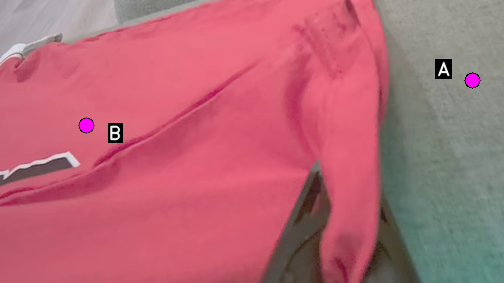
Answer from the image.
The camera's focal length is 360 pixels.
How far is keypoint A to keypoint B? 19.2 centimetres
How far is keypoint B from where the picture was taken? 21.3 centimetres
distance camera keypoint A 13.8 centimetres
